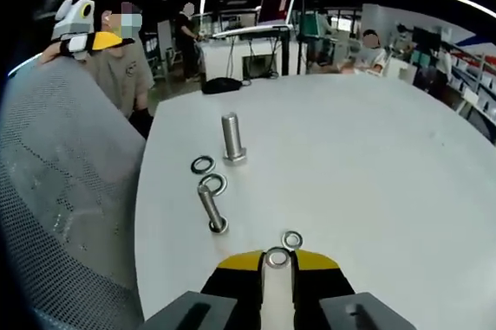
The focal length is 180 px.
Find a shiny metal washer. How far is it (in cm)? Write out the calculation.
Position in the image: (290, 234)
Opposite edges: (281, 240), (303, 240)
Size in the image = 303 - 281 = 22 px
Actual size ~ 2.1 cm
Distance from the camera = focal length * actual size / size in the image = 180 * 2.1 / 22 = 17.2 cm
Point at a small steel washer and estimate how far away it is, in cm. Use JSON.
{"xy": [204, 158], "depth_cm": 24.9}
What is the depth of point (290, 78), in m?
0.543
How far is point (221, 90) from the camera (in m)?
0.444
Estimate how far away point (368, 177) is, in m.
0.225
